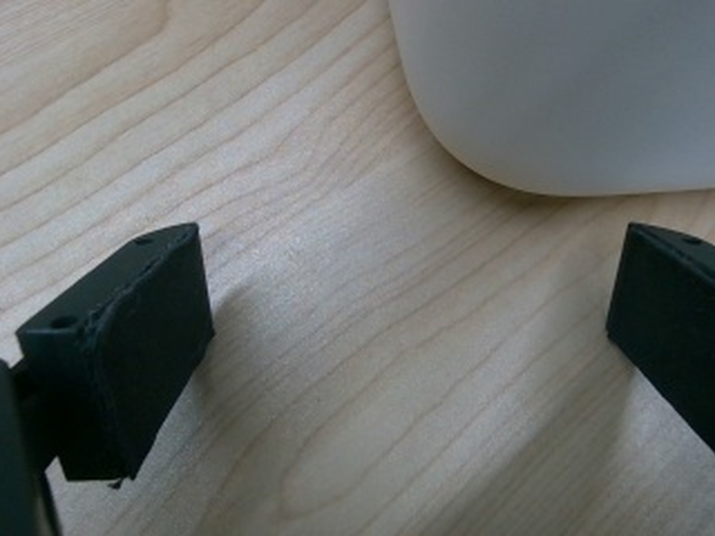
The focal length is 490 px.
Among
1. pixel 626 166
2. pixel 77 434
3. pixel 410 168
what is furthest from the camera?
pixel 410 168

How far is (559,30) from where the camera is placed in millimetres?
67

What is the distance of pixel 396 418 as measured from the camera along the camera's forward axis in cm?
10.5

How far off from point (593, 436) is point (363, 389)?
0.05m

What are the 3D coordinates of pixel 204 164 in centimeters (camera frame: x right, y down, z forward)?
(-3.8, -2.6, 12.3)

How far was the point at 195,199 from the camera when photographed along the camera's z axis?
0.12 metres

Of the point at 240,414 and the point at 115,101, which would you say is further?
the point at 115,101

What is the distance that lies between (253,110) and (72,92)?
0.157 ft

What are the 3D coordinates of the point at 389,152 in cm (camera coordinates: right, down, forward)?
(0.9, -3.0, 12.6)

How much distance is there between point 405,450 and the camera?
103 millimetres

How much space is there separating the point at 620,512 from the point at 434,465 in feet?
0.14

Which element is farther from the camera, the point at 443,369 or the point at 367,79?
the point at 367,79

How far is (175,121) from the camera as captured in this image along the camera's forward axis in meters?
0.13

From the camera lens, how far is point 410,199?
122 millimetres

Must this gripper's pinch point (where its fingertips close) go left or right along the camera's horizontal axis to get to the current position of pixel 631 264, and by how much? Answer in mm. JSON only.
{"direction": "right", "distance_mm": 42}

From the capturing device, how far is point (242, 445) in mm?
103

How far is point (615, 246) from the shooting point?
0.395 feet

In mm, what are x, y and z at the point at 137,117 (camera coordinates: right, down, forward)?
(-57, -39, 128)

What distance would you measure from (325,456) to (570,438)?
2.12 inches

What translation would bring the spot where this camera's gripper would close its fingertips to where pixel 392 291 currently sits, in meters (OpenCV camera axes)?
(-0.002, 0.010, 0.007)

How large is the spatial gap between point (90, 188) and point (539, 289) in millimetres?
112

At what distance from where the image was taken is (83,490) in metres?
0.10

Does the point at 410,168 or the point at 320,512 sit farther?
the point at 410,168

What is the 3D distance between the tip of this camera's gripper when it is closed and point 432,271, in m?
0.01

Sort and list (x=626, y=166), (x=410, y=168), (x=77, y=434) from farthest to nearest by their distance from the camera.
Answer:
(x=410, y=168)
(x=626, y=166)
(x=77, y=434)

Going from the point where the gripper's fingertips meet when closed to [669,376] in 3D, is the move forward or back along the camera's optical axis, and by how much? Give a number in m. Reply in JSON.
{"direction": "back", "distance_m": 0.027}

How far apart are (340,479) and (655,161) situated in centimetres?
9.2
